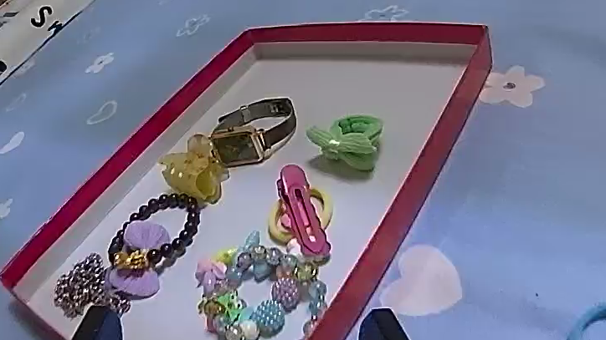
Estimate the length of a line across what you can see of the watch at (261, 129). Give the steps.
Physical span: about 5.8 cm
Edge pixels: (213, 149), (295, 117)
Span in the image = sqrt((295 - 213)^2 + (149 - 117)^2) = 88 px
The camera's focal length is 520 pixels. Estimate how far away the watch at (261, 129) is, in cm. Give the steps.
Depth = focal length * physical span / span in the image = 520 * 5.8 / 88 = 34.3 cm
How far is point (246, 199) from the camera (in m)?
0.310
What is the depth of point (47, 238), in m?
0.333
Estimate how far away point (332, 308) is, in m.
0.196
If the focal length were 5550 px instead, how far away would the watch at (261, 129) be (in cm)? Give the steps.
Depth = focal length * physical span / span in the image = 5550 * 5.8 / 88 = 365.8 cm
